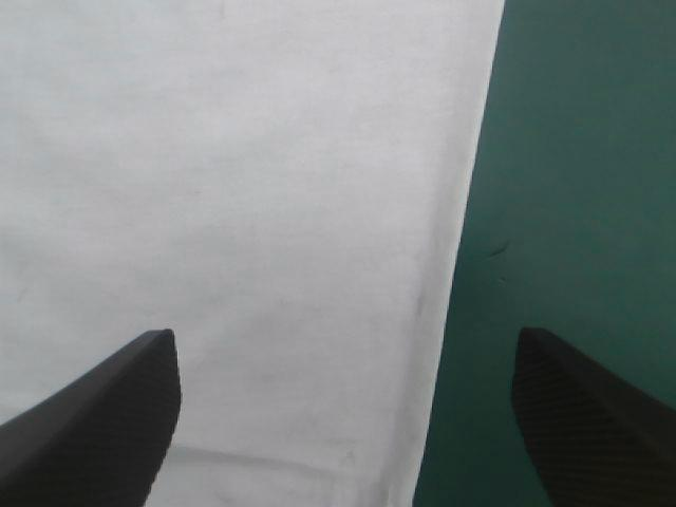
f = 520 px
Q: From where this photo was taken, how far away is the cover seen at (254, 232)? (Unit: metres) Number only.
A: 0.192
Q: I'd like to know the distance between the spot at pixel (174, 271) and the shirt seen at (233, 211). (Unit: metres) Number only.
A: 0.032
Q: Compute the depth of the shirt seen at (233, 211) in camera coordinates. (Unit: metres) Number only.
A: 0.190
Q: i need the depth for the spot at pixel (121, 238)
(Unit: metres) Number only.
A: 0.192
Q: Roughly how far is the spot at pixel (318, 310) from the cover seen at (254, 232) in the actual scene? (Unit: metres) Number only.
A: 0.037
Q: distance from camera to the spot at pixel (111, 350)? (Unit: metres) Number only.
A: 0.198
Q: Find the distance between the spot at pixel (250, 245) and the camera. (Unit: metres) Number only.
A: 0.192
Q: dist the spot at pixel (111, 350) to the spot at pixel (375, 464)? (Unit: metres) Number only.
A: 0.109
